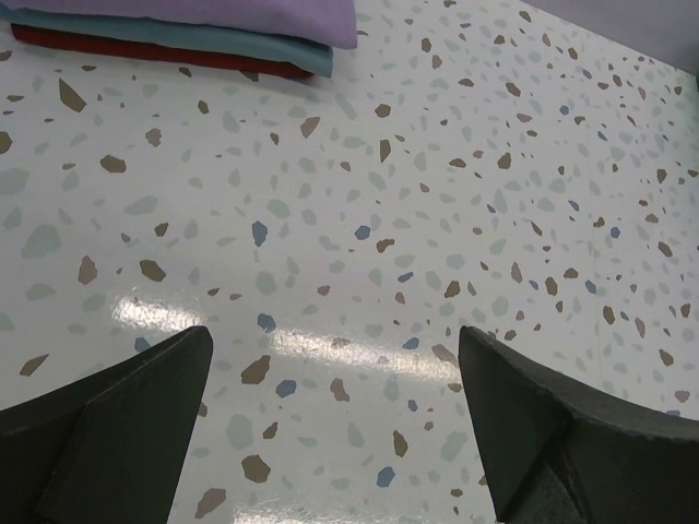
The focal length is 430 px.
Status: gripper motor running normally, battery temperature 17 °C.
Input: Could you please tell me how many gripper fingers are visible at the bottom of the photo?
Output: There are two gripper fingers visible.
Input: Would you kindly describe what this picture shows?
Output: The picture shows a glossy, speckled pale surface with folded fabric stacked at the top left and dark gripper fingers at the bottom corners.
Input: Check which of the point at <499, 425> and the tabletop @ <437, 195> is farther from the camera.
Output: The tabletop @ <437, 195>
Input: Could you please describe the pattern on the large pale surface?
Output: It has a terrazzo-like pattern of scattered brown, blue and pale grey-green chips.
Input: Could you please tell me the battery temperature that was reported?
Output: It is 17 °C.
